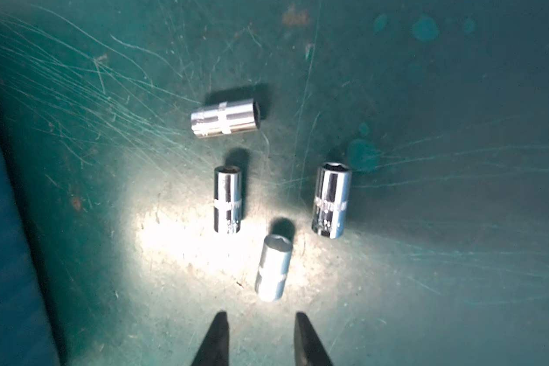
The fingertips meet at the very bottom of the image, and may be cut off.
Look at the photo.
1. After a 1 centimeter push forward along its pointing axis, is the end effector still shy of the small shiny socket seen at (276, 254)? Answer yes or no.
yes
